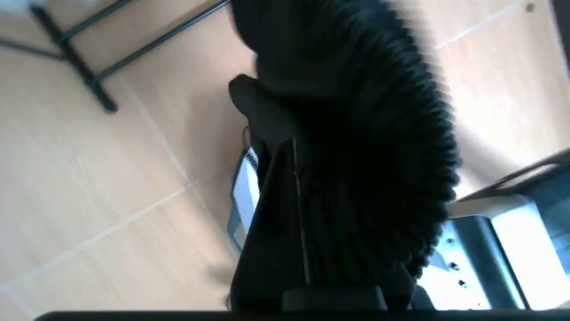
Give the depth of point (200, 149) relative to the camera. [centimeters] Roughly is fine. About 110 cm from the camera.
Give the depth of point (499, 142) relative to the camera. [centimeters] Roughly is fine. About 124 cm from the camera.
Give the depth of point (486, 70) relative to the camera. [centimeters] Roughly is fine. About 118 cm from the camera.
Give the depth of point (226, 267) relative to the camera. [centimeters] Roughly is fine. About 120 cm from the camera.
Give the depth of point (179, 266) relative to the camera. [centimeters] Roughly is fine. About 117 cm from the camera.
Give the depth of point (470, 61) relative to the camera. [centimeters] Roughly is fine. About 117 cm from the camera.
